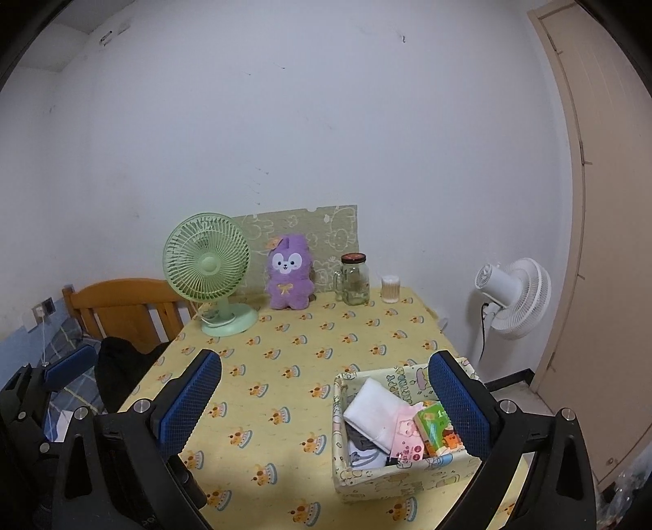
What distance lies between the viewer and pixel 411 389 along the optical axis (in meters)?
0.32

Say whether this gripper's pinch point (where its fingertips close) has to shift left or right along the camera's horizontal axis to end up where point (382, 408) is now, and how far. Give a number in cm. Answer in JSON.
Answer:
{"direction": "right", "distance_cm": 7.1}

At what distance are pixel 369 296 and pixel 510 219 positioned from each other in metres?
0.64

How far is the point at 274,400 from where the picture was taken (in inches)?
15.86

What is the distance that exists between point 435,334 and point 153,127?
110.1cm

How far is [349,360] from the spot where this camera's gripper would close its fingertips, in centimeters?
39.4

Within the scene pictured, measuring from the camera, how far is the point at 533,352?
984 mm

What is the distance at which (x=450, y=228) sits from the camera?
30.38 inches

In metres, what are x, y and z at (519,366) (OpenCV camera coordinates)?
(1.081, 0.475, 1.020)

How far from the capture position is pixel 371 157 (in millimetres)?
697

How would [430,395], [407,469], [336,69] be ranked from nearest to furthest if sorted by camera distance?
[407,469]
[430,395]
[336,69]

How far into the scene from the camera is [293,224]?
768mm

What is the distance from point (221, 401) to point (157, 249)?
656 millimetres

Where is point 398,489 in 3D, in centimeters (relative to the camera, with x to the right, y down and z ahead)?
(8.1, 22.6, 19.4)

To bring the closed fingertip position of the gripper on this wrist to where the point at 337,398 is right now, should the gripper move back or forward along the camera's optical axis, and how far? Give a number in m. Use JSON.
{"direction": "forward", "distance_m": 0.151}

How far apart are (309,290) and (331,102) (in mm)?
585

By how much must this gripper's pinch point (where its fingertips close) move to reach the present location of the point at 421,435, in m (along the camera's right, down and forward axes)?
(0.115, 0.149, 0.115)

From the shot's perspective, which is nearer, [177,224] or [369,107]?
[369,107]

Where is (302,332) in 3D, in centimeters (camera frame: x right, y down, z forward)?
(-5.3, 12.8, 61.8)

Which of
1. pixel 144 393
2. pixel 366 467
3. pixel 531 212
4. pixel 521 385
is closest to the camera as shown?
pixel 366 467

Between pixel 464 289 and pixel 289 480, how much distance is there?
33.95 inches

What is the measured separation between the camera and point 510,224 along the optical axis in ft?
2.49

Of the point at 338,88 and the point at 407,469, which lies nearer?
the point at 407,469

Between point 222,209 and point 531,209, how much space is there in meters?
1.18

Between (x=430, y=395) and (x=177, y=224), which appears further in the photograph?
(x=177, y=224)

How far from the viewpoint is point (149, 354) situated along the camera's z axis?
2.895ft

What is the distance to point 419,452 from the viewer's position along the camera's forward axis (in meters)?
0.23
